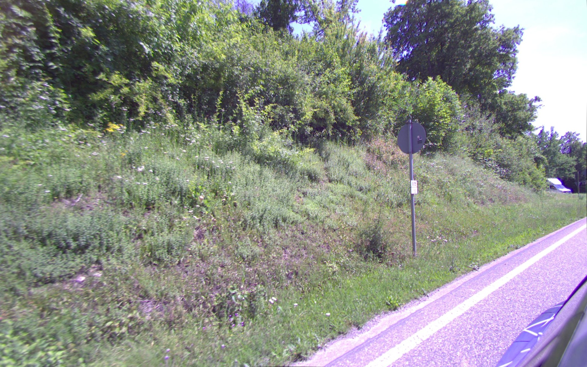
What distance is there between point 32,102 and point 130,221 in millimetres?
2762

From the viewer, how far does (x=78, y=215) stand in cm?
340

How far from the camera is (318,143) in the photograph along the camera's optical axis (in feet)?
29.1

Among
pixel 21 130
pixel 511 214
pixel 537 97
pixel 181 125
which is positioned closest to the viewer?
pixel 21 130

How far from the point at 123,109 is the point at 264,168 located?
2.99m

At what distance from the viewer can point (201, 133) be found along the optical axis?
20.7 feet

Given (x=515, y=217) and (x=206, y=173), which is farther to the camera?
(x=515, y=217)

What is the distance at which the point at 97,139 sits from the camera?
5.20 meters

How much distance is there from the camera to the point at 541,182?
88.1ft

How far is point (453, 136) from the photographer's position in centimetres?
1630

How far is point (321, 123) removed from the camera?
8868 millimetres

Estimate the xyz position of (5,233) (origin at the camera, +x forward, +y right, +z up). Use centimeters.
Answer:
(295, -276, -50)

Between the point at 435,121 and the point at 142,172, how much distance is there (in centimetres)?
1345

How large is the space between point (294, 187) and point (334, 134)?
14.8 feet

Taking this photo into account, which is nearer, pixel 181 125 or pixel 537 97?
pixel 181 125

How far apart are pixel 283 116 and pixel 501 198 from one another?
38.0 ft

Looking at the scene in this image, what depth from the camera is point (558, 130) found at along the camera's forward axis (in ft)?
239

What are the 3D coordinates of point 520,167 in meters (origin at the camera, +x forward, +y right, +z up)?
(20.10, 15.31, 0.83)

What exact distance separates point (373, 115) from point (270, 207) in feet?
25.0

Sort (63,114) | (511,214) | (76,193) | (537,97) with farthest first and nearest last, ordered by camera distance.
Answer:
(537,97), (511,214), (63,114), (76,193)

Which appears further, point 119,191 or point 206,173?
point 206,173

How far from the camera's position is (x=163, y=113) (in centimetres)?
573

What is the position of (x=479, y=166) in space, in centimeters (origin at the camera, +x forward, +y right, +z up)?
(1754, 1099, 77)
